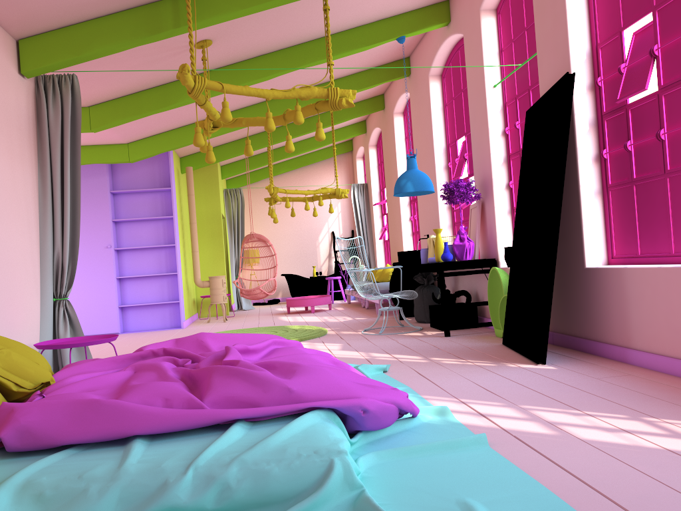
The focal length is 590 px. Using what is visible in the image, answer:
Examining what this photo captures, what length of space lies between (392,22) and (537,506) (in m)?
6.60

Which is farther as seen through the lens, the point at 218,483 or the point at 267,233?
the point at 267,233

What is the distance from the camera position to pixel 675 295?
12.4ft

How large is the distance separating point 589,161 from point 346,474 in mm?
3699

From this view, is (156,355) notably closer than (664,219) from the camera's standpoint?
Yes

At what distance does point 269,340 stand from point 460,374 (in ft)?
5.25

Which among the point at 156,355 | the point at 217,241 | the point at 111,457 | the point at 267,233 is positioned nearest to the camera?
the point at 111,457

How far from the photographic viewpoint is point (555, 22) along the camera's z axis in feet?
16.3

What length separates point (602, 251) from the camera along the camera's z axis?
482 cm

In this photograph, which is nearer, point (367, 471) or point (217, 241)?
point (367, 471)

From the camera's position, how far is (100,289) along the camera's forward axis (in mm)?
9574

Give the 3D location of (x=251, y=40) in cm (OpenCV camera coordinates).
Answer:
(-100, -249, 663)

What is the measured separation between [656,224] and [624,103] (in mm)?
966

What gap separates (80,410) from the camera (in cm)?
234

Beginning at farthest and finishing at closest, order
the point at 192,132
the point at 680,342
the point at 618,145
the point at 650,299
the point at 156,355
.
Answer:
the point at 192,132 > the point at 618,145 > the point at 650,299 > the point at 680,342 > the point at 156,355

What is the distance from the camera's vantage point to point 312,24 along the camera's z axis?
266 inches

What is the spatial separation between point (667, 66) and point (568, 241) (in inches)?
61.8

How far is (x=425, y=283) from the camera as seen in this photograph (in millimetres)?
7982

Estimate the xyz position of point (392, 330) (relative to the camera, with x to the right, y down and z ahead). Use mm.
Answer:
(647, 854, 7403)

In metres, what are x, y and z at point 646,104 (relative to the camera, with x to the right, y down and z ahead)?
(2.20, -1.14, 4.24)

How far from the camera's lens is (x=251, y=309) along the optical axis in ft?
43.6

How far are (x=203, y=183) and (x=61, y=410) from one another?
10.0 meters

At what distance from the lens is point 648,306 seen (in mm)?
4054
